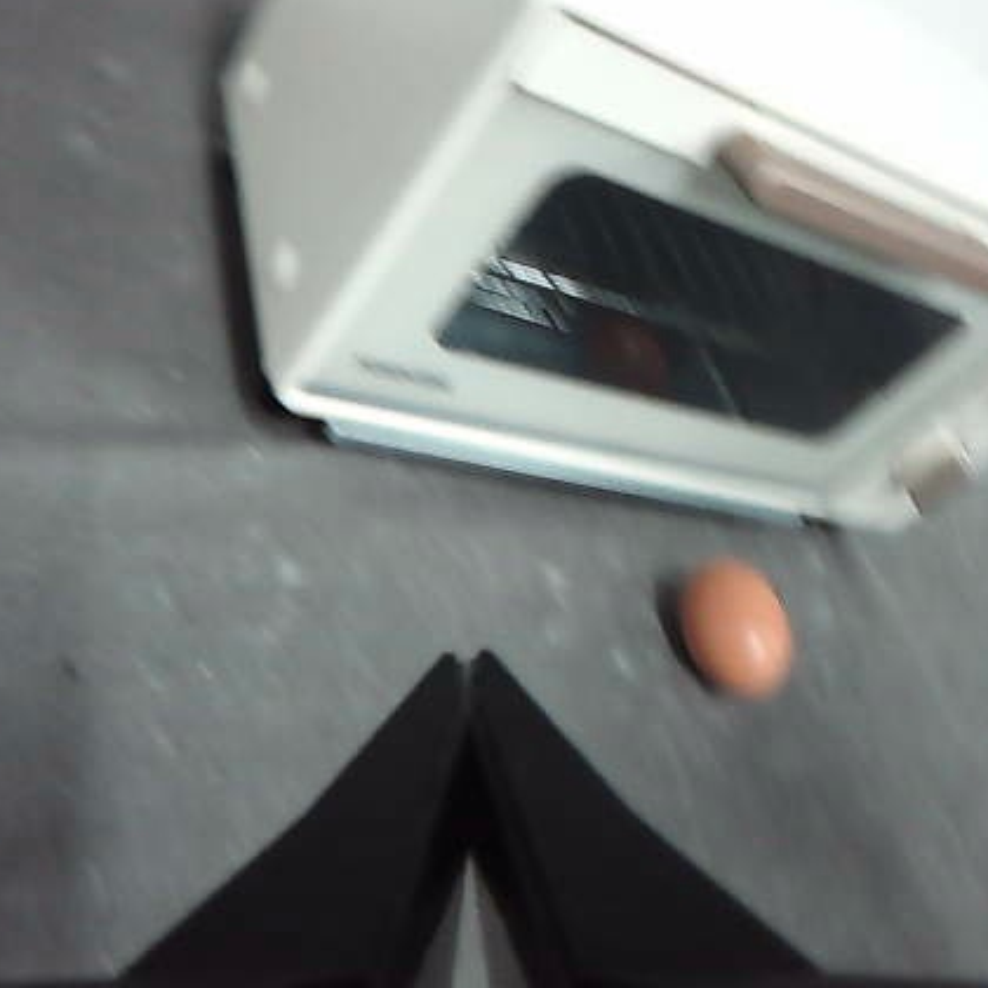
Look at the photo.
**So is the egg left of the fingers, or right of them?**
right

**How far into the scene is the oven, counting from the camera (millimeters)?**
342

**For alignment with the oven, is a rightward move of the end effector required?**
no

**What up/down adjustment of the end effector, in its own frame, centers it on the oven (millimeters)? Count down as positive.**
-35

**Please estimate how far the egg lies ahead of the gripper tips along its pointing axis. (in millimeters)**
280

